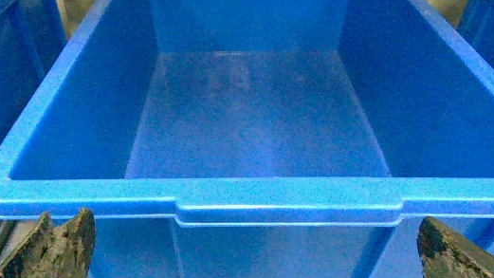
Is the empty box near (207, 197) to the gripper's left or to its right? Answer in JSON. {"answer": "left"}
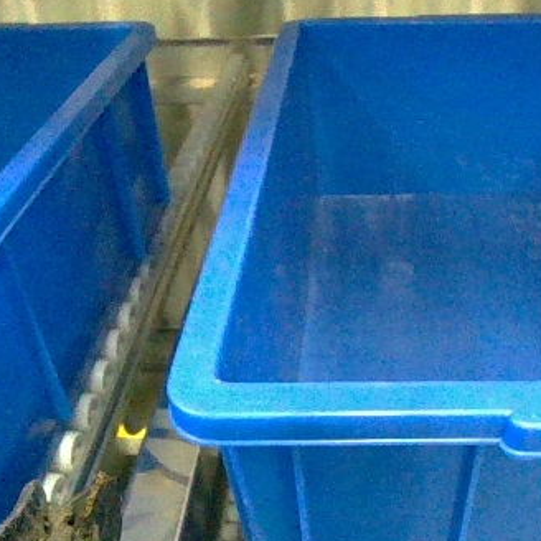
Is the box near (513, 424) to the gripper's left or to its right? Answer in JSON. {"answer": "right"}
